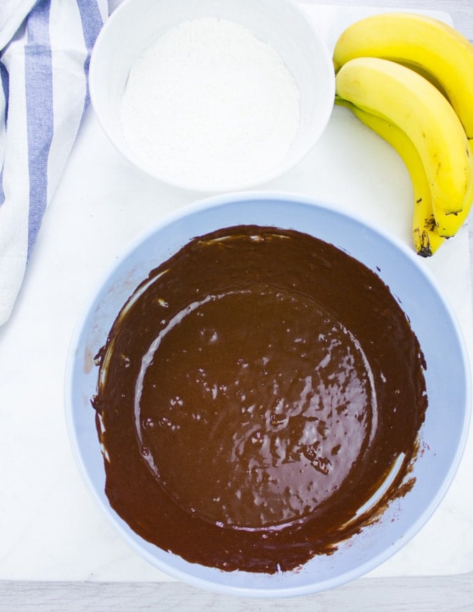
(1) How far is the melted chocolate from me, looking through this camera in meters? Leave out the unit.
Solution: 0.609
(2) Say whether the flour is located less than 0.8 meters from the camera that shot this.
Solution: Yep.
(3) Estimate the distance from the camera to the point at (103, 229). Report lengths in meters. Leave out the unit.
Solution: 0.614
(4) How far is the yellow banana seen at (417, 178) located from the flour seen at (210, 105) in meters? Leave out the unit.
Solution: 0.147
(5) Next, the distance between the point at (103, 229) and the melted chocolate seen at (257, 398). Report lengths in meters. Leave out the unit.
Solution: 0.154
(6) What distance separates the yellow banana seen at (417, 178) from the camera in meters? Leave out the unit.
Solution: 0.614
